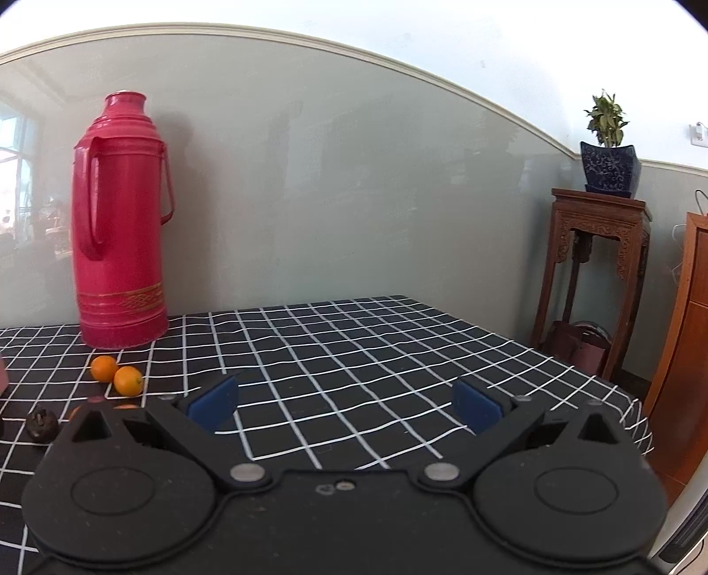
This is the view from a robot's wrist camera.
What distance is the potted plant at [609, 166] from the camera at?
Looks like 66.8 centimeters.

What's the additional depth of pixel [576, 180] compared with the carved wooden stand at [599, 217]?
That's about 38.9 centimeters.

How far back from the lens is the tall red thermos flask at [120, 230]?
Around 33.9 centimeters.

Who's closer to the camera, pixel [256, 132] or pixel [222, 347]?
It looks like pixel [222, 347] is nearer.

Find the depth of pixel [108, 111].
That's 30.6 centimeters.

